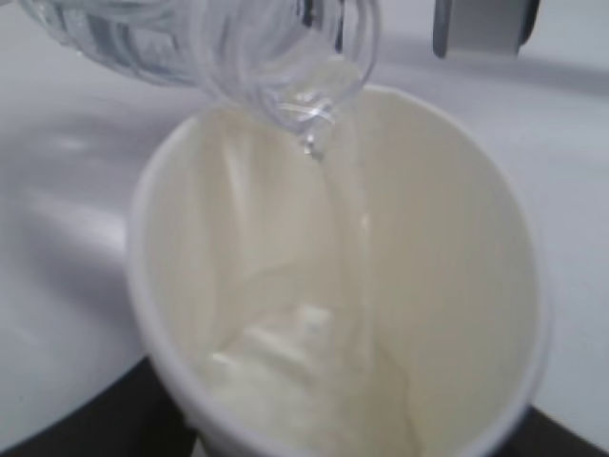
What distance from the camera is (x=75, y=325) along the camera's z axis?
167mm

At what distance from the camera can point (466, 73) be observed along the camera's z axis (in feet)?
1.120

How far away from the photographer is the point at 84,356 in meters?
0.158

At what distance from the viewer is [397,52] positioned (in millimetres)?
369

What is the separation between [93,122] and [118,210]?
8.7cm

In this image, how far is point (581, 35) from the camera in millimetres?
406

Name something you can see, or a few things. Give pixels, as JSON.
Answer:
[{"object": "cup", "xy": [457, 258]}]

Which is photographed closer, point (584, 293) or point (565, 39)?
point (584, 293)

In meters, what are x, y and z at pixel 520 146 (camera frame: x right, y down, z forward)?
(0.122, -0.038, 0.267)

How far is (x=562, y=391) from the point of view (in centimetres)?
15.3

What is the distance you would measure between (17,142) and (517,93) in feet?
1.010

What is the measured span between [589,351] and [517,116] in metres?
0.171

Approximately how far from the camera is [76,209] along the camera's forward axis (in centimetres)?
21.5

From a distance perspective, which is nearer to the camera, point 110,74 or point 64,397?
point 64,397

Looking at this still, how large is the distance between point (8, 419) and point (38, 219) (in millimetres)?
95

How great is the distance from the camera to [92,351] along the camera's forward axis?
160 millimetres

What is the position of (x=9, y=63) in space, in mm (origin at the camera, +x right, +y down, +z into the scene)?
(-205, -104, 329)

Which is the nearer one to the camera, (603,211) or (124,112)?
(603,211)
